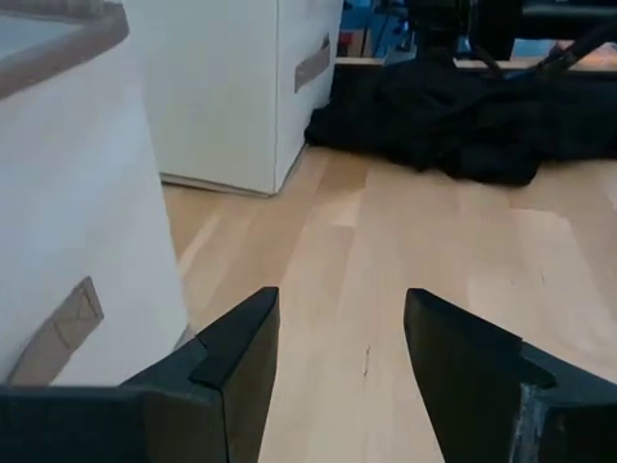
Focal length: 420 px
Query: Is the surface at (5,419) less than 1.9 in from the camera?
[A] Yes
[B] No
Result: A
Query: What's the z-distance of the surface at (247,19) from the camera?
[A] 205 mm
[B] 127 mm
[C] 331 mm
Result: C
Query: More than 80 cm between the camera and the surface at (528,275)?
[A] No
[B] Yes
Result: A
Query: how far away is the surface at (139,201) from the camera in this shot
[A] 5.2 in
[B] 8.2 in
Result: B
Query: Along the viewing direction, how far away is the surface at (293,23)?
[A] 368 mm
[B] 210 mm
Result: A
